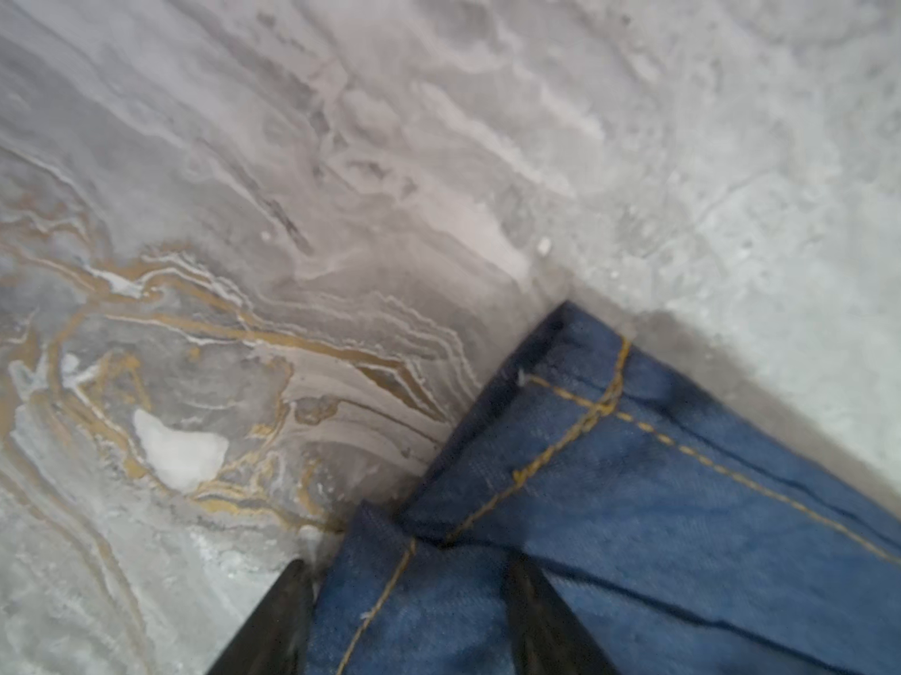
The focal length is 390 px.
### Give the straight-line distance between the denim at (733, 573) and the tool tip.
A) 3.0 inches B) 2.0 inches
A

